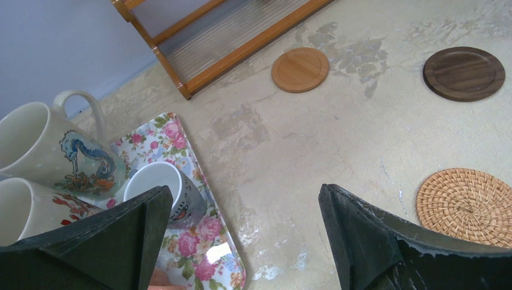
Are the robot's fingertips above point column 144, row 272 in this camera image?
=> yes
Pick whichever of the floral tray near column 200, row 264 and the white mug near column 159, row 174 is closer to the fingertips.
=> the white mug
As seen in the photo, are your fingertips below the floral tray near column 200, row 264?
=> no
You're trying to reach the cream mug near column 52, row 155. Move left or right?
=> left
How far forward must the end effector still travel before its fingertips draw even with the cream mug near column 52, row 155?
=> 10.8 centimeters
